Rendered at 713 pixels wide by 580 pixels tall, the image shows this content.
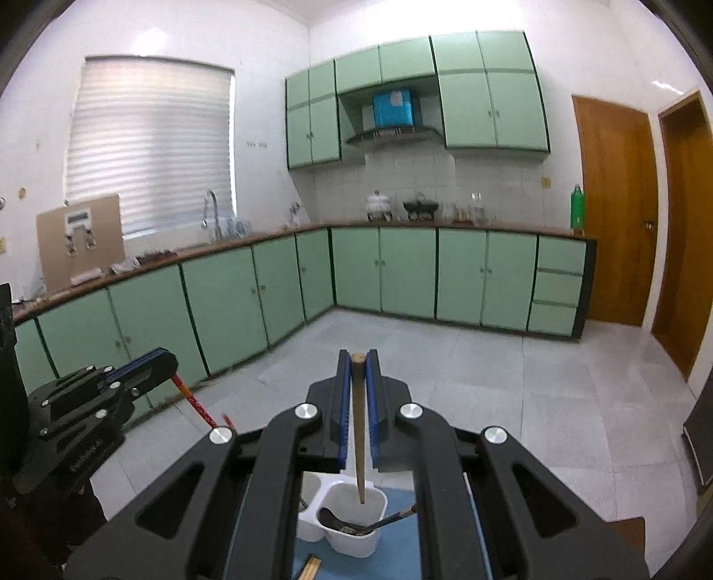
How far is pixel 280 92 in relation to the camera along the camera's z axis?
215.2 centimetres

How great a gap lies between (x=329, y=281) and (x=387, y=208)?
81.6 cm

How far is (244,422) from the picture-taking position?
1.15 m

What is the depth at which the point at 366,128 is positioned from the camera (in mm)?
2367

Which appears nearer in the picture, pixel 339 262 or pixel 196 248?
pixel 196 248

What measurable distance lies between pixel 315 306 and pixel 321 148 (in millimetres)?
1413

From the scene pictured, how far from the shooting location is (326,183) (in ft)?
9.16

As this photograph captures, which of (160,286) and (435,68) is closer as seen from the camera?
(160,286)

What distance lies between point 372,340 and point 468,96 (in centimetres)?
192.5

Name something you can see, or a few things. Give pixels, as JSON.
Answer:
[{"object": "plain wooden chopstick", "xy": [360, 446]}, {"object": "dark utensil", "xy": [392, 518]}, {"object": "blue mat", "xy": [401, 558]}]

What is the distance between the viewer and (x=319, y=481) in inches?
10.93

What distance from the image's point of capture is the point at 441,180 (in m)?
2.21

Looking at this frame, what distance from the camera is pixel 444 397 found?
1.27 m

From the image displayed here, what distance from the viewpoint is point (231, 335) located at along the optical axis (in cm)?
154.5

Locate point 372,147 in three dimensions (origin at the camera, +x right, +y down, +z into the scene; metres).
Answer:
(0.144, -1.335, 2.292)

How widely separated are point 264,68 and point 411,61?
143.5 cm

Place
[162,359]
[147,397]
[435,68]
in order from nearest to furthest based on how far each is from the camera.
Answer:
[162,359], [147,397], [435,68]

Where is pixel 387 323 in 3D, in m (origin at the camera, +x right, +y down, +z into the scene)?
(0.249, 0.254, 2.173)
